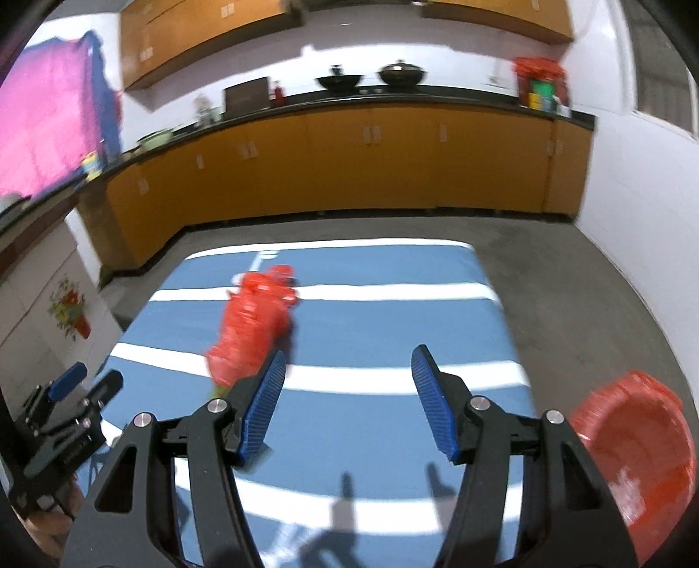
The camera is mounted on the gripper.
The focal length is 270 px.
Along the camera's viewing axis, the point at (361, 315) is 31 cm out.
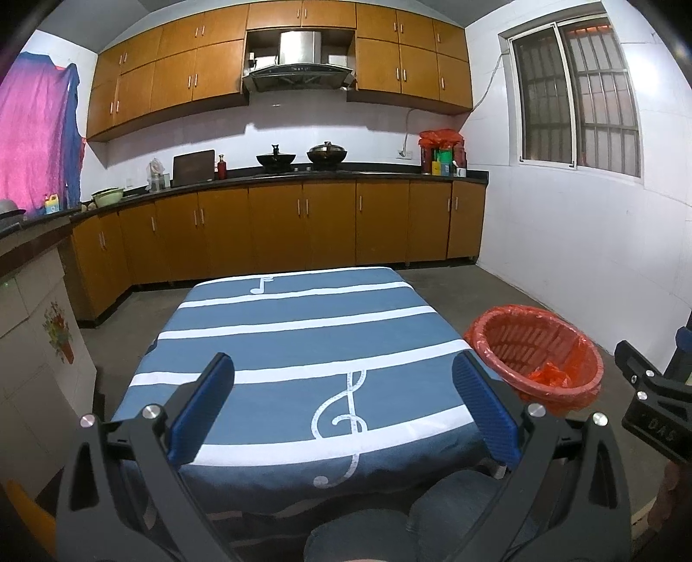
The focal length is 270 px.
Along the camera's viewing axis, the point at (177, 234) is 164 cm out.
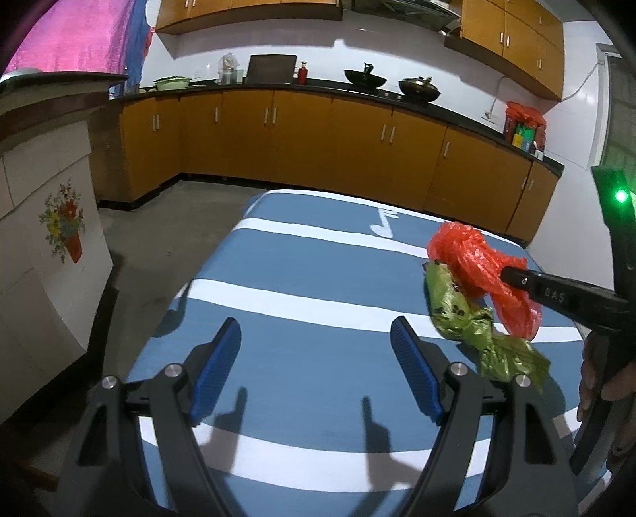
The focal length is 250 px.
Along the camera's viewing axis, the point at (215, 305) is 20 cm out.
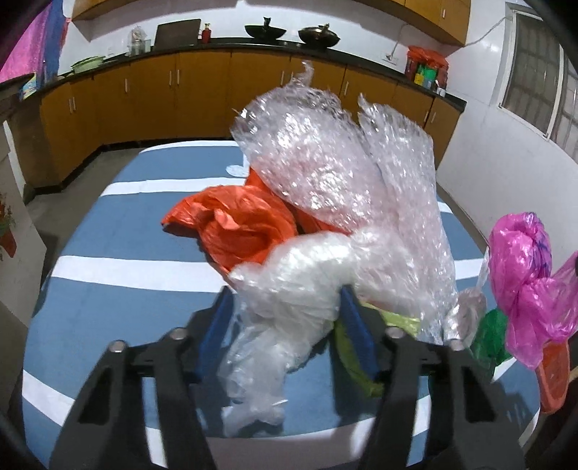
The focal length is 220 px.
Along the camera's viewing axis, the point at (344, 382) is 12 cm out.
